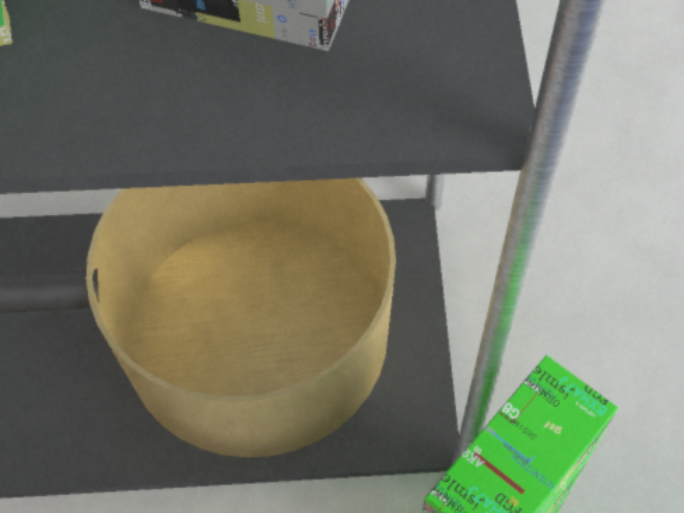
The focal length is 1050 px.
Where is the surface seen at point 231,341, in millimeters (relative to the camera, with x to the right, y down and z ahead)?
(-69, 53, 656)

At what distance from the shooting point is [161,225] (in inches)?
25.89

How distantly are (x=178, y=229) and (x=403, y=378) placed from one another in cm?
17.2

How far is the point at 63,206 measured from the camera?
2.373 feet

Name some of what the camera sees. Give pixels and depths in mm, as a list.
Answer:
- pot (202, 305): 669 mm
- box (507, 488): 435 mm

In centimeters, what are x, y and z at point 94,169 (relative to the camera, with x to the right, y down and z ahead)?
(-7.9, -2.8, 34.0)

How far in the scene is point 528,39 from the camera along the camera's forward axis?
0.791 m

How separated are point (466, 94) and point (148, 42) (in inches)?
4.38

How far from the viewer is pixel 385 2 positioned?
0.374 meters

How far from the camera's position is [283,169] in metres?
0.341

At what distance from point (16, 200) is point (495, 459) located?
0.423m

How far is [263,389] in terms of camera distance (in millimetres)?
640

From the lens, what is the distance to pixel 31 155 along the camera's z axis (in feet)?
1.126

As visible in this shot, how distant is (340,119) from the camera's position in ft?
1.143
